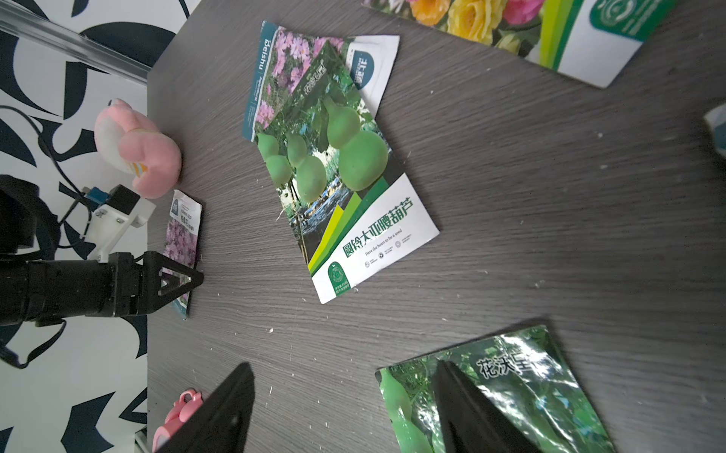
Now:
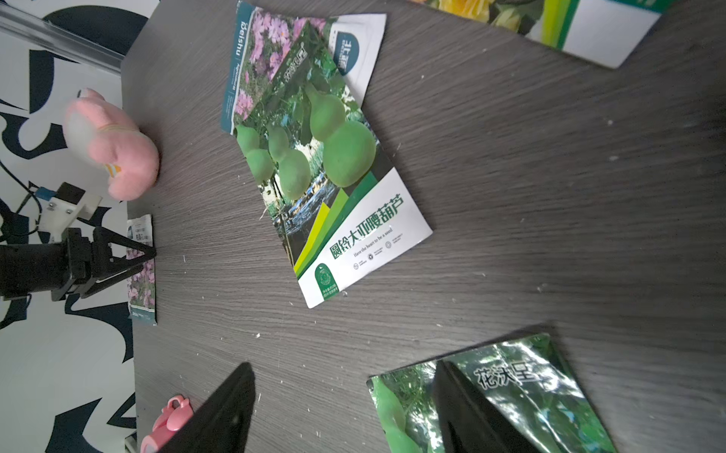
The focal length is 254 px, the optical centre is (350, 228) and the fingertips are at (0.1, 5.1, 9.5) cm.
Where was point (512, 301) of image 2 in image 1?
[512, 296]
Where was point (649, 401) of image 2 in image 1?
[636, 388]
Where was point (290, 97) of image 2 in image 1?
[309, 108]
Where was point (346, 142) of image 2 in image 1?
[360, 149]
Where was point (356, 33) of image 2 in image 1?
[371, 52]
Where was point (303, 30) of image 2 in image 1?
[323, 48]
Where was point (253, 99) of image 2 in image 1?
[274, 109]
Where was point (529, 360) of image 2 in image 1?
[527, 351]
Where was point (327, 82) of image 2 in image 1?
[344, 95]
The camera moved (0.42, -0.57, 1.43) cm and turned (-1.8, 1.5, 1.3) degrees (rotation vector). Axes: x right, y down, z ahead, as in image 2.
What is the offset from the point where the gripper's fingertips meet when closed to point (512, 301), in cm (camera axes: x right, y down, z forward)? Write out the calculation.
Match in image 1: (512, 296)
Lens distortion: small
Corrected for the turn = (512, 296) rotated by (1.8, -1.5, -1.3) degrees = (503, 283)
Disparity in y = 283 - 301 = -18 px
Pixels from centre = 283 - 228 = 55 px
Depth = (focal length * move down - pixels from centre * move ahead) / disparity = (254 * (-0.57) - 55 * 1.43) / (-18) = (-144.78 - 78.65) / (-18) = -223.43 / (-18) = 12.4 cm
Right of the camera ~ 8.0 cm
Down from the camera ~ 3.3 cm
Offset = (right, down, depth) - fingertips = (8.0, 3.3, 12.4) - (0.1, 5.1, 9.5) = (7.9, -1.8, 2.9) cm
Between the fingers? no
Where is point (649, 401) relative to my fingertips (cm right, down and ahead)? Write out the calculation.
Match in image 1: (636, 388)
Lens distortion: small
Corrected for the turn = (636, 388) rotated by (1.8, -1.5, -1.3) degrees = (620, 367)
Disparity in y = 367 - 401 = -34 px
Pixels from centre = 367 - 228 = 139 px
Depth = (focal length * move down - pixels from centre * move ahead) / disparity = (254 * (-0.57) - 139 * 1.43) / (-34) = (-144.78 - 198.77) / (-34) = -343.55 / (-34) = 10.1 cm
Right of the camera ~ 11.9 cm
Down from the camera ~ 6.4 cm
Offset = (right, down, depth) - fingertips = (11.9, 6.4, 10.1) - (0.1, 5.1, 9.5) = (11.8, 1.3, 0.6) cm
Between the fingers? no
